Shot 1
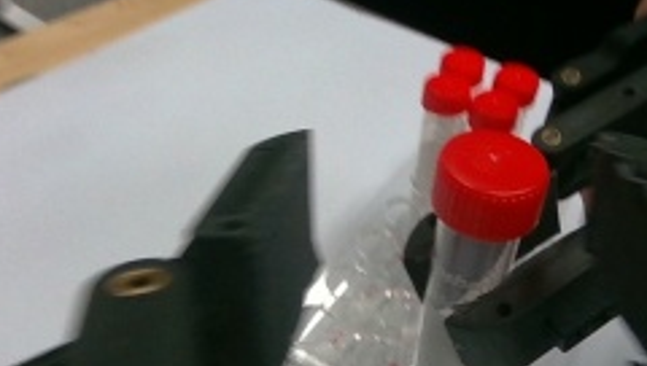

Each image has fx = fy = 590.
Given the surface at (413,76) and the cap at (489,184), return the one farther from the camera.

surface at (413,76)

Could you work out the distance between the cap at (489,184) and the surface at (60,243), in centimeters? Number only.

29

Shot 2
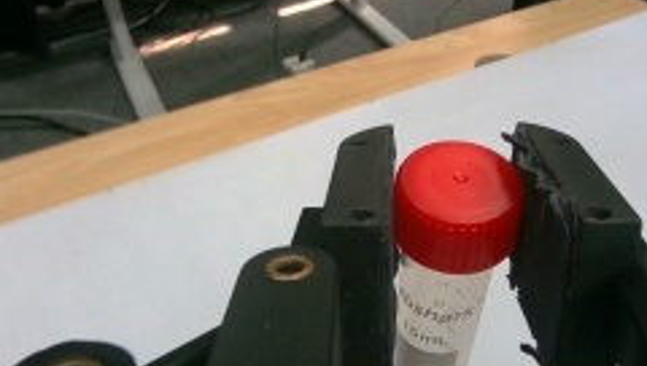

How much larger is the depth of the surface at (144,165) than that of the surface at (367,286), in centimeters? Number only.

37

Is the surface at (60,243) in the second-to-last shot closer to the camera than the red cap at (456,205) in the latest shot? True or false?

false

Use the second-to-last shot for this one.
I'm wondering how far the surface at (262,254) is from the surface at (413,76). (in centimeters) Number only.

42

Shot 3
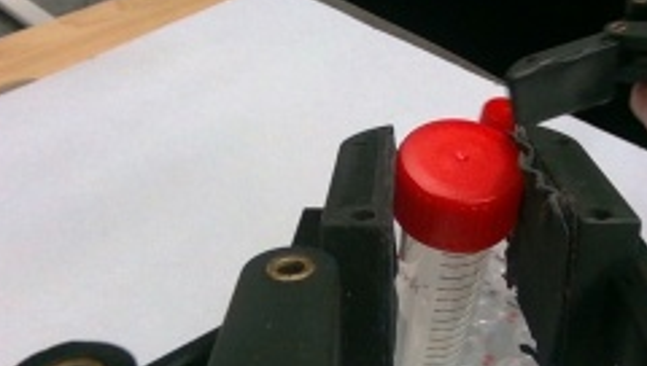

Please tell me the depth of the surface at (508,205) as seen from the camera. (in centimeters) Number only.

8

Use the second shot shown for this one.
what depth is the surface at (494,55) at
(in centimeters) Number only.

55

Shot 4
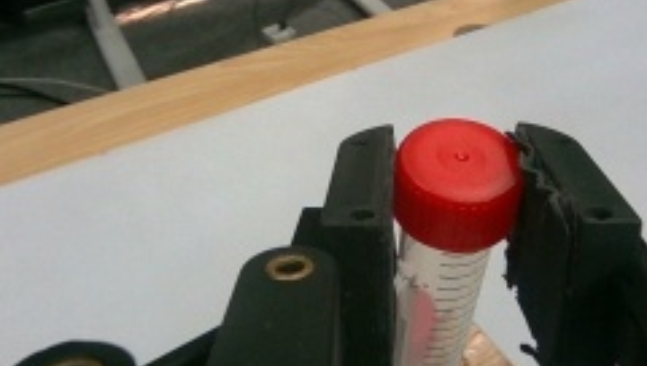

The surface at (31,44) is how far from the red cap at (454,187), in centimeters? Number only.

189

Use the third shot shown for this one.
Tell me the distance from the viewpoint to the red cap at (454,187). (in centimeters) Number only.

8

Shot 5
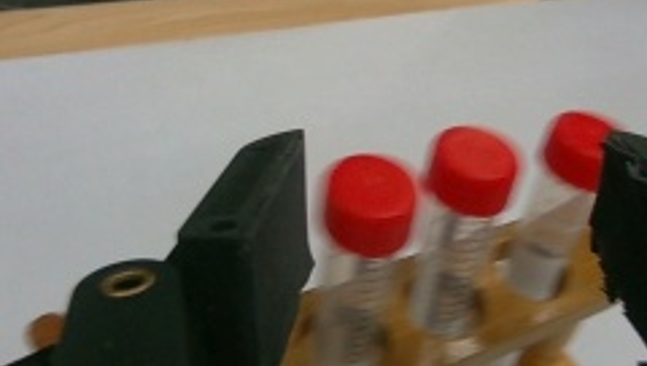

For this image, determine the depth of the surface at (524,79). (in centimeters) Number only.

39

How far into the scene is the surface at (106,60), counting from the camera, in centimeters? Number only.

37

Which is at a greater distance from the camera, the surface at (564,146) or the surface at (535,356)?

surface at (535,356)

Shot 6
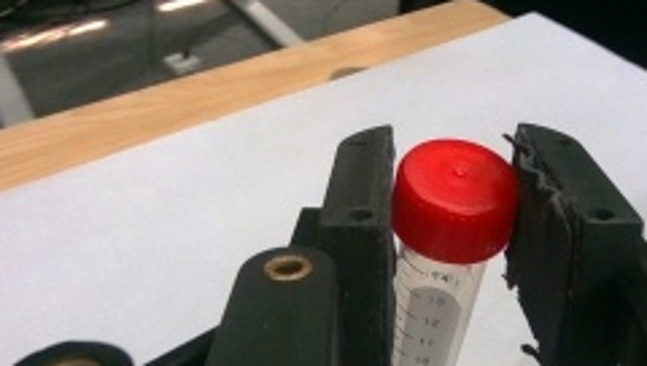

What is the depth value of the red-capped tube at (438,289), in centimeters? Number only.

9

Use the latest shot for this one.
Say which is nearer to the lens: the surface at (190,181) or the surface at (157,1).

surface at (190,181)

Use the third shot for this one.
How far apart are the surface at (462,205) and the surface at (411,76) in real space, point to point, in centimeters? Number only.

41

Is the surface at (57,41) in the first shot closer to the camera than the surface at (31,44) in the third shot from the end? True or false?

true

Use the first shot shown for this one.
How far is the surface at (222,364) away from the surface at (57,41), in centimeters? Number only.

53

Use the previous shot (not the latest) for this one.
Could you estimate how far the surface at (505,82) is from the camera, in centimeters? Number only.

39

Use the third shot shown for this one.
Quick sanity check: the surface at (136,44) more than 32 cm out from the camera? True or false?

true

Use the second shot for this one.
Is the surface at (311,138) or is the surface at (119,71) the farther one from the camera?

surface at (119,71)

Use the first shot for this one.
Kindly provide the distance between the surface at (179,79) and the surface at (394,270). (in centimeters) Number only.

24

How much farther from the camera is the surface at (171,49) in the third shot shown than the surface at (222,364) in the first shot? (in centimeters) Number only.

40

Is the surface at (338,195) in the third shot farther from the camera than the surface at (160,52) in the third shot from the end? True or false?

false

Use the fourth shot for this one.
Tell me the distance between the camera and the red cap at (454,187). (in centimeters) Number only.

8

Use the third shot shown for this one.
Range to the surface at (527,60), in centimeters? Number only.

20

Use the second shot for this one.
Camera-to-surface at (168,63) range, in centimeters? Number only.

176

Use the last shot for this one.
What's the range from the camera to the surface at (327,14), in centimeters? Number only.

194

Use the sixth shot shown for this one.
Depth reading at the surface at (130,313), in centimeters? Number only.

34

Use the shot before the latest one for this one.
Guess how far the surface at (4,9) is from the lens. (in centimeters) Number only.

160

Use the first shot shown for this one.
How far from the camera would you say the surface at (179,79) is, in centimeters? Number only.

47

